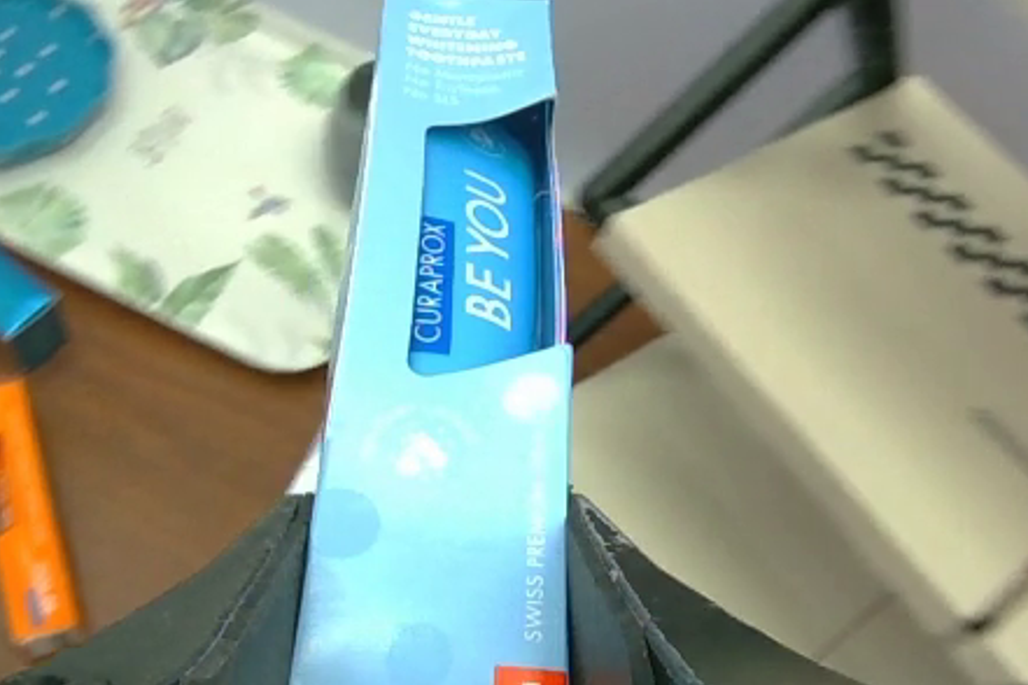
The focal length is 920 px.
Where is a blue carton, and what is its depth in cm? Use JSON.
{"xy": [432, 641], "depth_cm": 11.8}
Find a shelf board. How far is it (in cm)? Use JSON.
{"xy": [928, 334], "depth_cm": 43.3}
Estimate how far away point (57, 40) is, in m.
0.72
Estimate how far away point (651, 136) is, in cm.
43.5
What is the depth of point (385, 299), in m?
0.15
